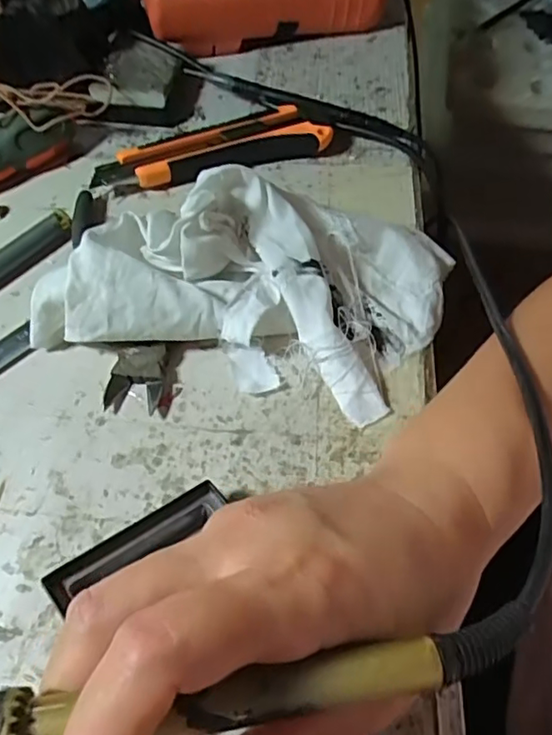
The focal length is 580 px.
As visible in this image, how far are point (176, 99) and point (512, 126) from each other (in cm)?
39.0

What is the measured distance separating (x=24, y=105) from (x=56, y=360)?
173 millimetres

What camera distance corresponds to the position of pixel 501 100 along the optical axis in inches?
23.03

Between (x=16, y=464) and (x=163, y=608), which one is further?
(x=16, y=464)

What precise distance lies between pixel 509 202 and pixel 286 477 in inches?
23.69

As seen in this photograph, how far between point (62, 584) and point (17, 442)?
9.0 centimetres

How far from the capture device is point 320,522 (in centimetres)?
16.0

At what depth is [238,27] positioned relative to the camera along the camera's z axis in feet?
1.41

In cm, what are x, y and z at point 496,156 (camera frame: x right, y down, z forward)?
(25.1, -24.0, 66.3)

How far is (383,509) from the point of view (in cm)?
17.9

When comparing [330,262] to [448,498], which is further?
[330,262]

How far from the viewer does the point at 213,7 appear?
1.341ft

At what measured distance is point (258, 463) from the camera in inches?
10.55

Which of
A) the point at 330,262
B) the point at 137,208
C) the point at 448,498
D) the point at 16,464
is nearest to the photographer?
the point at 448,498

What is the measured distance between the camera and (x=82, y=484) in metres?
0.26

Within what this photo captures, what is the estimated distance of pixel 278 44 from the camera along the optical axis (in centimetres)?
44.4

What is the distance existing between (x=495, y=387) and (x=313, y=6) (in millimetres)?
344

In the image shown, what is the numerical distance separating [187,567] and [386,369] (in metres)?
0.17

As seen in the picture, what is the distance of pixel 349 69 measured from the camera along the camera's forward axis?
43.3 cm

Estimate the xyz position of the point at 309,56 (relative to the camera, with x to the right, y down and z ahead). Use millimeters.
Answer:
(26, -239, 448)

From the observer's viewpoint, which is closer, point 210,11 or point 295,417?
point 295,417

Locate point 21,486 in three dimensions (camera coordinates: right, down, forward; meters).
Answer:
(-0.116, 0.054, 0.265)

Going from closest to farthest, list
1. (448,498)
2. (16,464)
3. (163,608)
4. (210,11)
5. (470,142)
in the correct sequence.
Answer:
(163,608) → (448,498) → (16,464) → (210,11) → (470,142)
